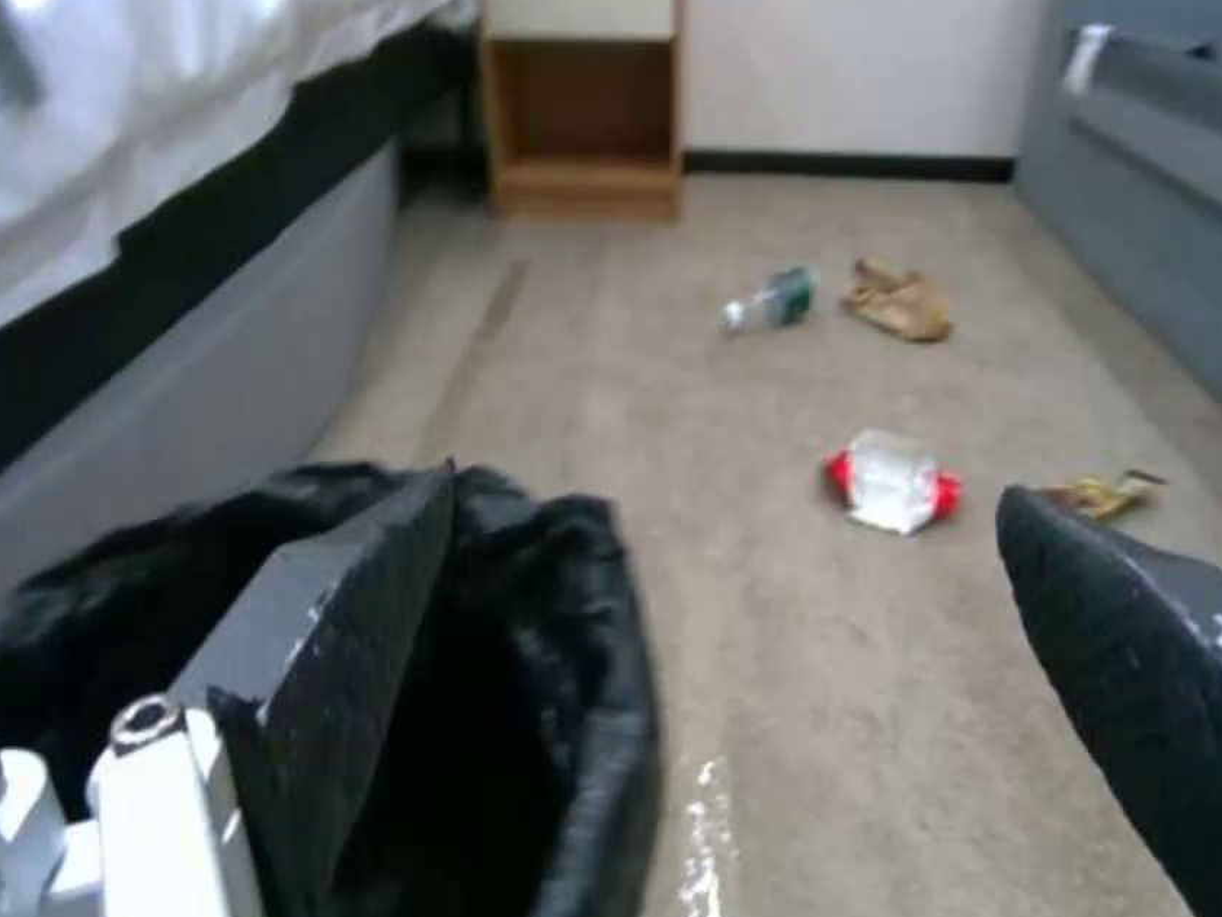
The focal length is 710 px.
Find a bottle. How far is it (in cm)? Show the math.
Pixel: (771, 300)
Opposite edges: (724, 319), (815, 288)
Apparent span = sqrt((815 - 724)**2 + (319 - 288)**2) = 96 px
Real span ~ 15.6 cm
Distance from the camera = focal length * real span / apparent span = 710 * 15.6 / 96 = 115.4 cm
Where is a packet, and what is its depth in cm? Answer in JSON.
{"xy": [893, 481], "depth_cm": 79.4}
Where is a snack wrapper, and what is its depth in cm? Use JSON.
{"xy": [1107, 492], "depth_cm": 82.4}
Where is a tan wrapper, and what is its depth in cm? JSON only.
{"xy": [898, 300], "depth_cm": 114.9}
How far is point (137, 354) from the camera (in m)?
0.63
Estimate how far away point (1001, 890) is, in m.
0.51
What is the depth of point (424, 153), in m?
1.78
